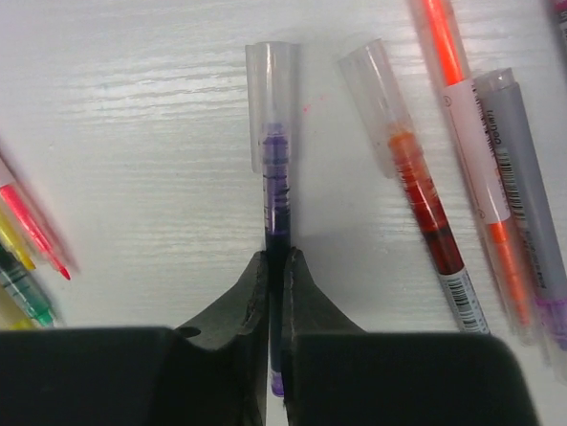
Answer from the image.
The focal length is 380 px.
depth reading for the surface at (251, 367) (m): 0.068
distance between the surface at (110, 18) and the surface at (70, 317) (m): 0.131
farther object (the surface at (540, 318) | the surface at (70, 317)): surface at (70, 317)
farthest of the surface at (233, 322) and the surface at (129, 64): surface at (129, 64)
depth to the surface at (403, 280) (m): 0.143
Distance (the surface at (251, 367), the surface at (540, 318)) (m): 0.121
